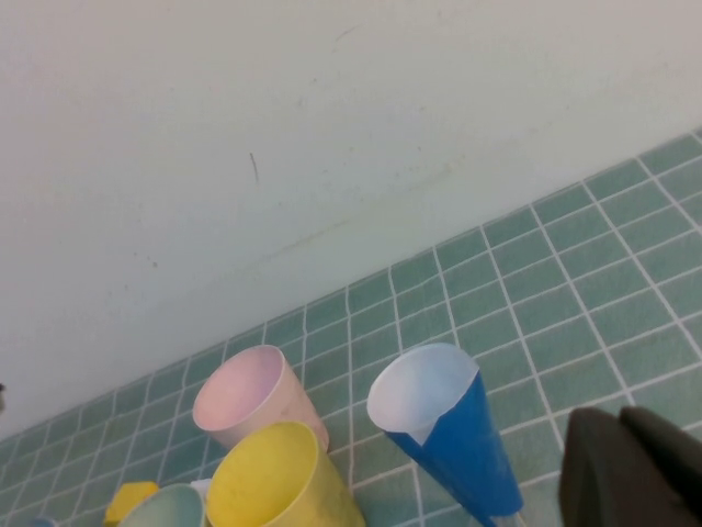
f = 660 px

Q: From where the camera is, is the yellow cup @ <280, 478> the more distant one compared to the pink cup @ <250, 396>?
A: No.
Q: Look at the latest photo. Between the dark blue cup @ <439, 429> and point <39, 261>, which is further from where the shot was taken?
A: Point <39, 261>.
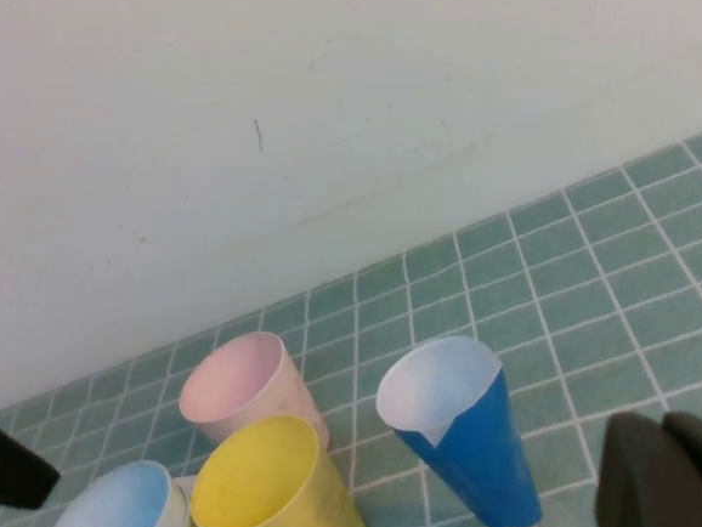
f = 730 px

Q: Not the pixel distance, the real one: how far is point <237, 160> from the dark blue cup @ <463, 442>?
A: ~12.8 inches.
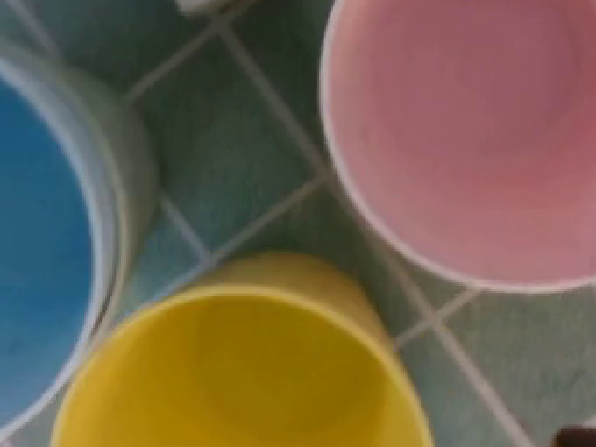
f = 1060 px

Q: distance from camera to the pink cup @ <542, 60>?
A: ~10.2 inches.
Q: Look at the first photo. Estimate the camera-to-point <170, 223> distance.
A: ~22.5 inches.
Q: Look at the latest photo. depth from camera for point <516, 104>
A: ~10.3 inches.
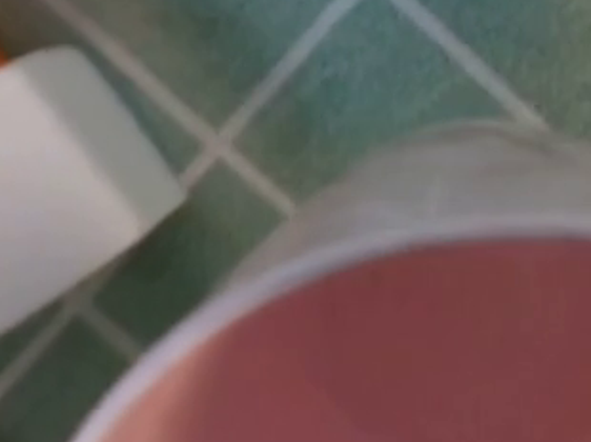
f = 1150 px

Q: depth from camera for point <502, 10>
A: ~7.0 inches.
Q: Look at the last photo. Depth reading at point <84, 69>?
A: ~7.2 inches.
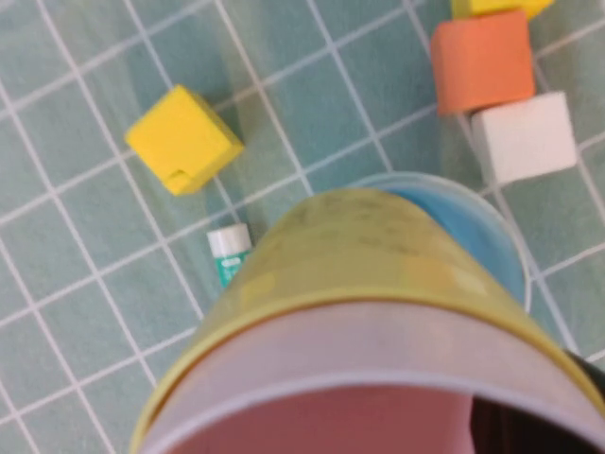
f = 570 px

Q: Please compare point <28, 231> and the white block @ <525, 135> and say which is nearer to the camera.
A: The white block @ <525, 135>.
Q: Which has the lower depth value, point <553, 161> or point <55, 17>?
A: Point <553, 161>.
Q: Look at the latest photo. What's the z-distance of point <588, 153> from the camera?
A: ~10.2 inches.
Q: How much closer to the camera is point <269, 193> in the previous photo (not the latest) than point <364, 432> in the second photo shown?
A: 10.4 inches.
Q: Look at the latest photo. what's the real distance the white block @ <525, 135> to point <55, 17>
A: ~8.8 inches.
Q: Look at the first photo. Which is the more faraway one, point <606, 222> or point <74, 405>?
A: Point <74, 405>.
